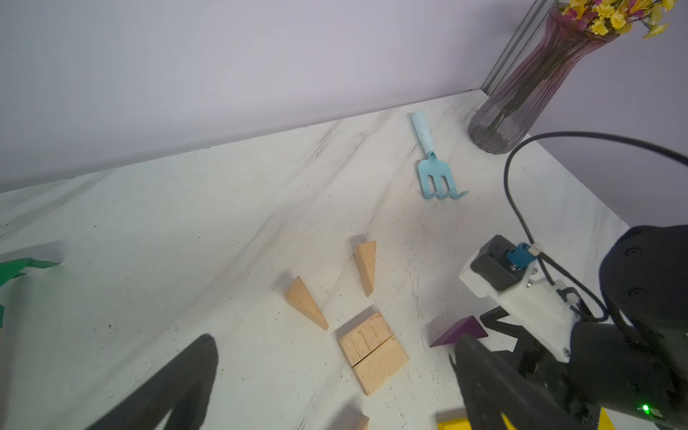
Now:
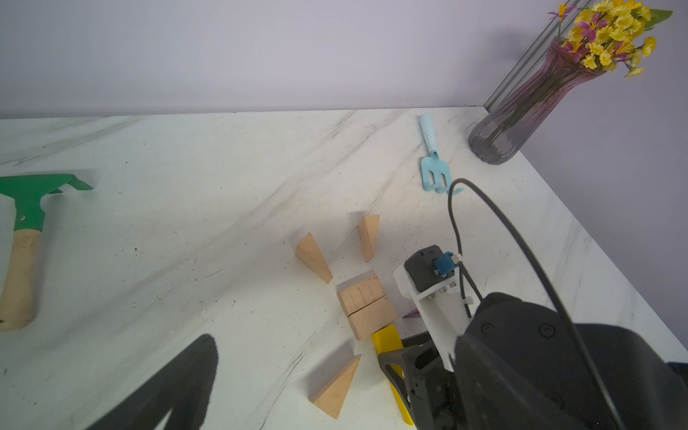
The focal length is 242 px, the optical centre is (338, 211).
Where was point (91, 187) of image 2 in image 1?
[57, 262]
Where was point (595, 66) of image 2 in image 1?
[605, 31]
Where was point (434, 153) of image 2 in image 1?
[432, 154]
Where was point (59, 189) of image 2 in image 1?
[22, 272]
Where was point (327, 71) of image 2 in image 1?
[302, 85]
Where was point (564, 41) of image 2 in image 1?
[565, 7]
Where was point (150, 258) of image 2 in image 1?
[126, 333]
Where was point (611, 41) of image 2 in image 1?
[621, 0]
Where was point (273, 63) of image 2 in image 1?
[242, 88]
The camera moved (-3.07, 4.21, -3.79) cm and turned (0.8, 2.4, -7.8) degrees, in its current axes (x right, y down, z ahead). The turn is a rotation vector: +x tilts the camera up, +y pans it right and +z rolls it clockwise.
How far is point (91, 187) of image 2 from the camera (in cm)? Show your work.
Same point in image 1: (57, 262)
Lens distortion: small
With the camera's turn undone = (57, 262) rotated by (-0.8, -2.4, 7.8) degrees = (26, 227)
Shift in x = 26 - 91 = -65 px
Pixels from centre = 26 - 338 = -312 px
Depth = (focal length * move right - pixels from centre * move ahead) / shift = (242 * (-3.07) - (-312) * (-3.79)) / (-65) = (-742.94 - 1182.48) / (-65) = -1925.42 / (-65) = 29.6 cm
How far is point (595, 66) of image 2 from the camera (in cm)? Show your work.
Same point in image 1: (605, 31)
Lens distortion: small, but non-square pixels can throw off triangulation
Depth by eye ≈ 37.4 cm
